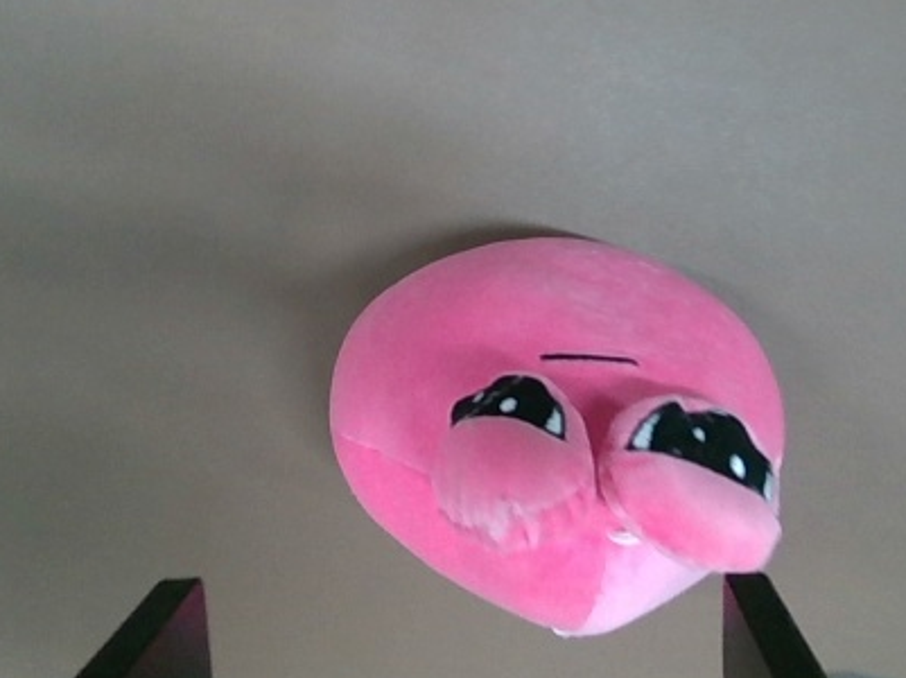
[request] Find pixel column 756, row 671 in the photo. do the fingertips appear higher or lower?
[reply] Higher.
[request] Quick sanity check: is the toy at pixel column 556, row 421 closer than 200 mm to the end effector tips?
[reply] Yes.
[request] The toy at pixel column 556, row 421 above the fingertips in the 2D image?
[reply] Yes.
